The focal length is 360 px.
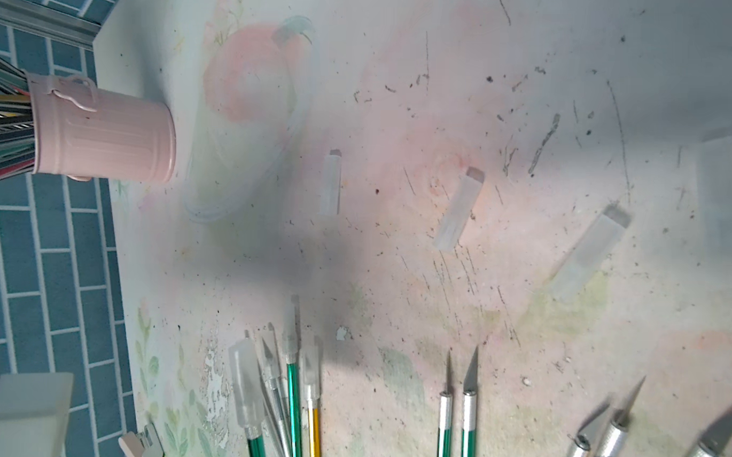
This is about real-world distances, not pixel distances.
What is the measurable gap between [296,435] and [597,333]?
266mm

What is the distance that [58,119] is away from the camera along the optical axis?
408 mm

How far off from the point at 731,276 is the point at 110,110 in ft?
1.740

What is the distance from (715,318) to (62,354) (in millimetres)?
843

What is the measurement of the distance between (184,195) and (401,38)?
1.114ft

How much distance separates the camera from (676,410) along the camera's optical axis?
0.128 meters

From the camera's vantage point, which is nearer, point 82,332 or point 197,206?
point 197,206

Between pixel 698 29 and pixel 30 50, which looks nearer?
pixel 698 29

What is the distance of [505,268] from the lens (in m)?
0.183

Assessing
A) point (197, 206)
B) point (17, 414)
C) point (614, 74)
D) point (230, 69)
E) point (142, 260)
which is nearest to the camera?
point (17, 414)

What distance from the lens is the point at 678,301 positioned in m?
0.130

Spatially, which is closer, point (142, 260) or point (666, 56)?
point (666, 56)

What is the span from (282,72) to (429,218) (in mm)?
185

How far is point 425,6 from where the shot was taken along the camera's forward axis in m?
0.222

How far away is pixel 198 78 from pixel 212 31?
49 millimetres

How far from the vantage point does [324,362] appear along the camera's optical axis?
293mm

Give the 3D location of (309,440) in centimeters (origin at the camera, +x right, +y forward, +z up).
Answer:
(-4.7, 29.7, -16.7)

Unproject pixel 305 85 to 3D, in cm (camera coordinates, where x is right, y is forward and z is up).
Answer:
(-4.4, 30.2, 10.1)

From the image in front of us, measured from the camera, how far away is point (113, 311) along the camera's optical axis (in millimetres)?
708

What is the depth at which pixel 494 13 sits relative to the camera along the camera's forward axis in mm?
191

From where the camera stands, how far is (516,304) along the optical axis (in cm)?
17.9

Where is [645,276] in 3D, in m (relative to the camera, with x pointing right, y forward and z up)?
(0.120, 0.138, -0.019)

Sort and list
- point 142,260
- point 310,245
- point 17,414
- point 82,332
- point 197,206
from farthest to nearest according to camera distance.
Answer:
point 82,332
point 142,260
point 197,206
point 310,245
point 17,414
